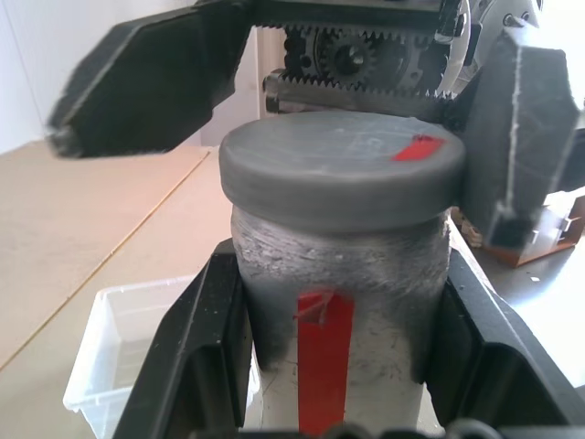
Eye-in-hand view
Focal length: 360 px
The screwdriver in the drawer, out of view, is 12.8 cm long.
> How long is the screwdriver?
12.8 cm.
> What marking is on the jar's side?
A vertical red strip.
> Could you estimate how far the jar at x=343, y=303 is from the camera (millimeters)? Number only.
61
> For this image, determine the depth of the lid at x=340, y=165. [millimeters] Number only.
56
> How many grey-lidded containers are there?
There is one grey-lidded container.
> how far past pixel x=329, y=176 is pixel x=402, y=416, depth-wise
[millimeters] Number only.
26
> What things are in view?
A lidded jar, a clear plastic bin, black gripper parts with gears, and a brown box.
> Need depth of pixel x=272, y=425 from the camera. [millimeters] Number only.
86
